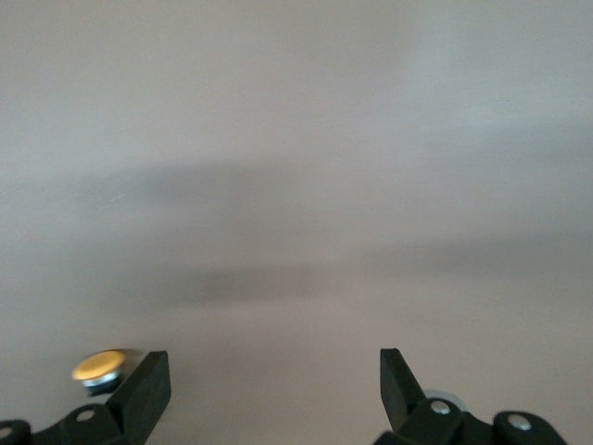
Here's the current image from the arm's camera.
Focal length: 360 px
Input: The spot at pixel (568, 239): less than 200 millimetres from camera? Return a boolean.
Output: False
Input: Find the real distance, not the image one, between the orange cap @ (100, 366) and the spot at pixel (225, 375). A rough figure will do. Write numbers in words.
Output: One hundred thirteen millimetres
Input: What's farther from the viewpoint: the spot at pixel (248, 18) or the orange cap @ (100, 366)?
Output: The orange cap @ (100, 366)
